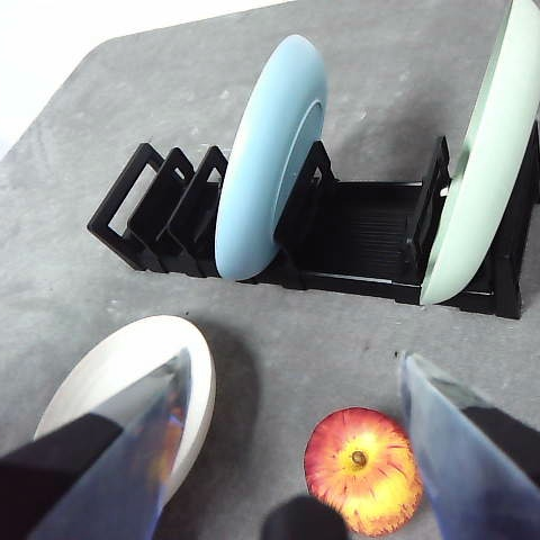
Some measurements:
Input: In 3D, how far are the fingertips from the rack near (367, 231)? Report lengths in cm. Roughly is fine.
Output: roughly 34cm
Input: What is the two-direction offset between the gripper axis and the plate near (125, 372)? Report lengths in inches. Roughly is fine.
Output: left: 6in and down: 7in
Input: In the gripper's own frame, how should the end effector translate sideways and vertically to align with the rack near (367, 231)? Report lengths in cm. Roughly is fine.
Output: right: 6cm and down: 6cm
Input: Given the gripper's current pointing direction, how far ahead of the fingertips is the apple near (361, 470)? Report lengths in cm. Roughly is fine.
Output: roughly 11cm
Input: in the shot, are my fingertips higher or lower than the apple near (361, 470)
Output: higher
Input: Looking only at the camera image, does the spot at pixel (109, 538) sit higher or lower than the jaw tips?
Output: lower
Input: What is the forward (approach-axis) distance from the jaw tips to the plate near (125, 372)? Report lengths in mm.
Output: roughly 292mm
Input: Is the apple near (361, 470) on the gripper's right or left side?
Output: right
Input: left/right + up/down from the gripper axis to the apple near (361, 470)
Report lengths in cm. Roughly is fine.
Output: right: 4cm and down: 14cm
